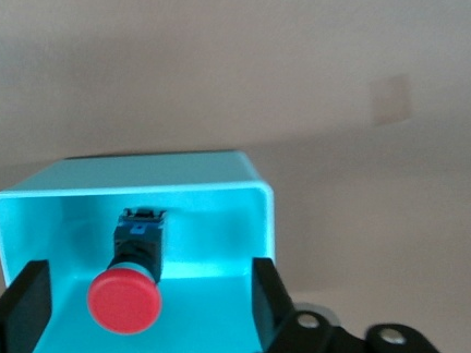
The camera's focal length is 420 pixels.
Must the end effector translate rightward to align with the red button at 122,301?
No
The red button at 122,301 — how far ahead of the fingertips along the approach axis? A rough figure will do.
About 0.05 m
